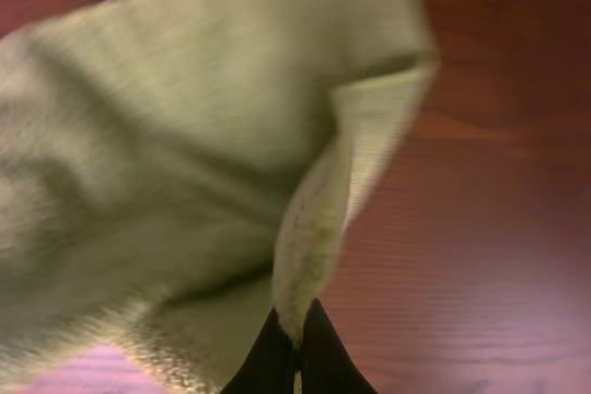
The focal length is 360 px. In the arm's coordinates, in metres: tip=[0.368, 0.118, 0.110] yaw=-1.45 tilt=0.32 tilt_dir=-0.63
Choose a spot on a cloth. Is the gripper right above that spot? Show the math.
Cloth: pixel (175, 129)
Where the gripper would land: (248, 216)
Gap right in the picture ≈ -0.037 m
Gap up in the picture ≈ 0.051 m
Picture right, in the arm's axes = (cos(yaw), sin(yaw)) = (cos(-1.45), sin(-1.45)) = (0.121, -0.993)
Picture up, in the arm's axes = (-sin(yaw), cos(yaw)) = (0.993, 0.121)
Move = gap right × picture right + gap up × picture up = -0.037 × (0.121, -0.993) + 0.051 × (0.993, 0.121) = (0.046, 0.043) m
Target = tip + move = (0.368, 0.118) + (0.046, 0.043) = (0.414, 0.161) m
Distance to move = √(0.046² + 0.043²) = 0.063 m
Lined up (within 0.02 m)? 0.063 ≥ 0.02, so no
